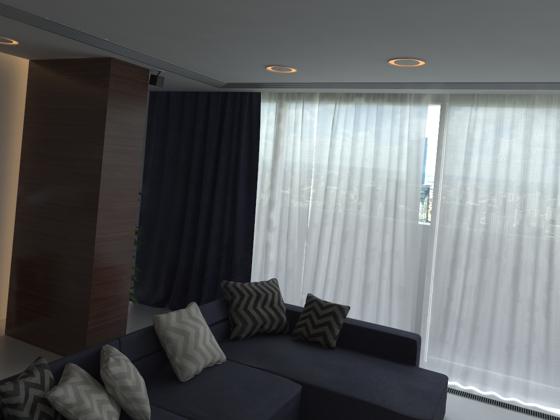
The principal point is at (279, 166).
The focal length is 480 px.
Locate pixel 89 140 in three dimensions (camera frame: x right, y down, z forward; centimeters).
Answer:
(-161, -22, 407)

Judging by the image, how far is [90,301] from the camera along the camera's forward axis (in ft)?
13.1

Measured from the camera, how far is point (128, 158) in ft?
14.0

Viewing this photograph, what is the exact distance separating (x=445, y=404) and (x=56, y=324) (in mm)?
3230

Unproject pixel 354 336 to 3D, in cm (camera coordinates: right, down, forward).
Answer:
(62, 142, 405)

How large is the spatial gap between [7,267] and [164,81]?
7.69 ft

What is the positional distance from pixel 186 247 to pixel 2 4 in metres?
3.39

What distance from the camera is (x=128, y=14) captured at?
108 inches

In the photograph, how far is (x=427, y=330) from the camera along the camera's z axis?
14.7ft

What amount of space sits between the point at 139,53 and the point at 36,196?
1.69 metres

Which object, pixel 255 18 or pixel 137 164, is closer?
pixel 255 18

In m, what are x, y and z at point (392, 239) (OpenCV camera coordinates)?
(1.06, 0.69, 4.54)

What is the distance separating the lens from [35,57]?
14.1 ft

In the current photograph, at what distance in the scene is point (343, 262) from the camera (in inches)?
188

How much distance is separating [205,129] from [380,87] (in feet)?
7.18

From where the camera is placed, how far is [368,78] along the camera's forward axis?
395 cm

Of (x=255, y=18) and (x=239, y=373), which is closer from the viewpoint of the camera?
(x=255, y=18)

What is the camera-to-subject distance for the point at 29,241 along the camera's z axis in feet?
14.3

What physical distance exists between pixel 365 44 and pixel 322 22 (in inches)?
18.1

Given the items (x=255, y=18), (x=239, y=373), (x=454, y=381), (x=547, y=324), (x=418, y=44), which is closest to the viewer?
(x=255, y=18)

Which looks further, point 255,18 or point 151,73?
point 151,73

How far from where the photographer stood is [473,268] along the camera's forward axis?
4.25 metres

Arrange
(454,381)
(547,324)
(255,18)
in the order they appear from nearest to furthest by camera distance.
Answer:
(255,18) → (547,324) → (454,381)
